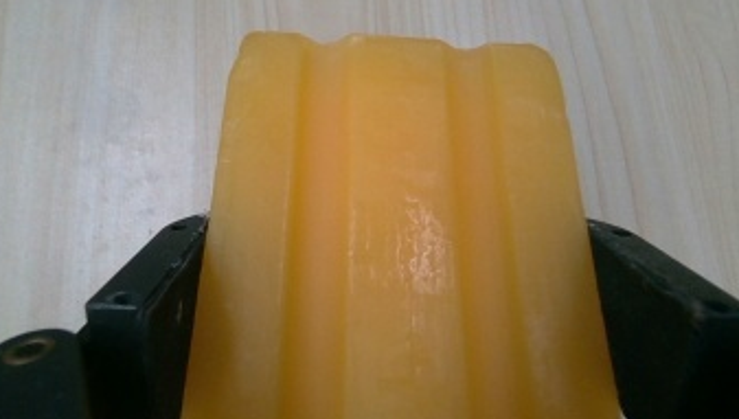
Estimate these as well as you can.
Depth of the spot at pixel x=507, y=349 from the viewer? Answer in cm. 7.9 cm
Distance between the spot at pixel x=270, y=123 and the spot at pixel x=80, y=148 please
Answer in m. 0.146 m
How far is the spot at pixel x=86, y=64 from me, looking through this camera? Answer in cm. 20.0 cm
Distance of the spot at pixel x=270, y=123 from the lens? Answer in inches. 3.5 in
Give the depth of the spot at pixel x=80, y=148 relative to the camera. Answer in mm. 192 mm
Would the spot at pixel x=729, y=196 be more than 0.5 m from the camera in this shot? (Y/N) N
